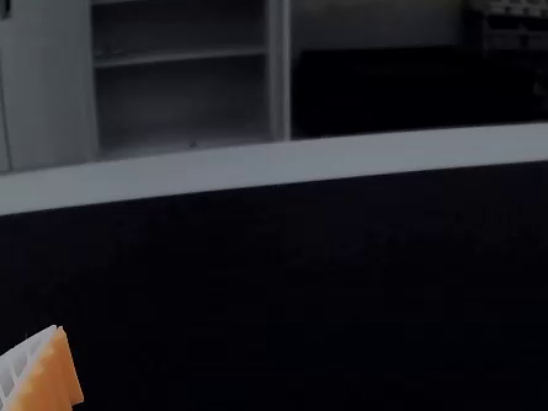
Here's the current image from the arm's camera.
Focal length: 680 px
The segment joining the surface at x=86, y=133 and the surface at x=336, y=196 has a length of 112.1 in.
The segment joining the surface at x=525, y=0 and the surface at x=41, y=241 has a length of 157.5 in.
The segment joining the surface at x=196, y=211 and the surface at x=525, y=182 has a length of 17.5 in.
